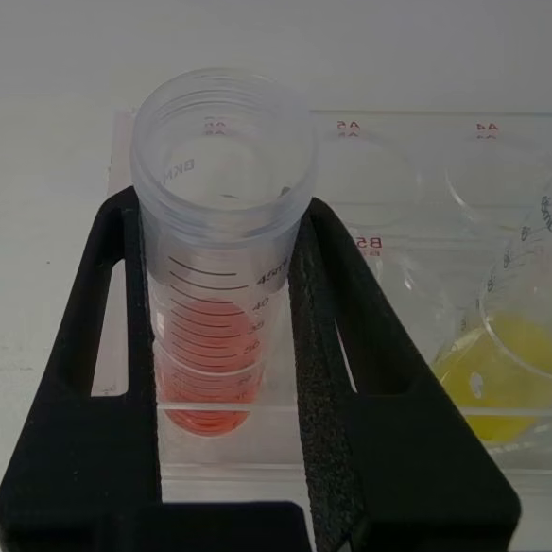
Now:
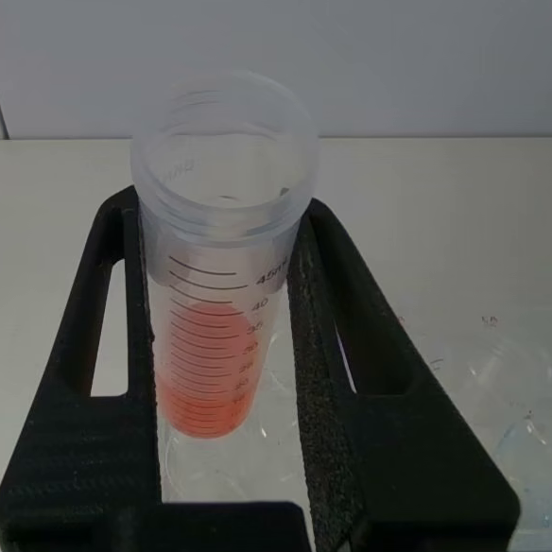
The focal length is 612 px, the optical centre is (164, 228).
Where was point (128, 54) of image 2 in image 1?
out of view
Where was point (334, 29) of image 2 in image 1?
out of view
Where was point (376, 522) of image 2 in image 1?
on the gripper
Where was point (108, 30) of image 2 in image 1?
out of view
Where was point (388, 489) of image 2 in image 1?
on the gripper
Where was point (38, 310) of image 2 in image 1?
out of view
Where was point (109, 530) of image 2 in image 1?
on the gripper
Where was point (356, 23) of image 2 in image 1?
out of view
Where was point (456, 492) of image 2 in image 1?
on the gripper
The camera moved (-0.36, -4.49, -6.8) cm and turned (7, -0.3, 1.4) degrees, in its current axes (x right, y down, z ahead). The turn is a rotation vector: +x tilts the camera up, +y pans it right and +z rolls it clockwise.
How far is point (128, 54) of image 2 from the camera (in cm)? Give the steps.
In image 1: out of view, so can't triangulate
Depth ≈ 35.1 cm
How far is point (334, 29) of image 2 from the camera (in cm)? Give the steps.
In image 1: out of view, so can't triangulate
Depth ≈ 33.7 cm
